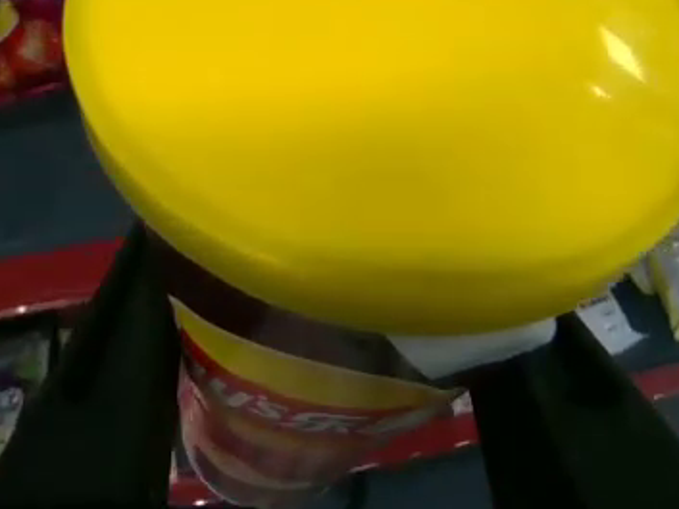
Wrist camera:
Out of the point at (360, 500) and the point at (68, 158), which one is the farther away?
the point at (360, 500)

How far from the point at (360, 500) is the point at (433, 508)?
12.6 centimetres

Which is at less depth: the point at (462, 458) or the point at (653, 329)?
the point at (653, 329)

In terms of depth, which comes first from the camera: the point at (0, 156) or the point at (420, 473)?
the point at (0, 156)

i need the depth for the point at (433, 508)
109.3 centimetres

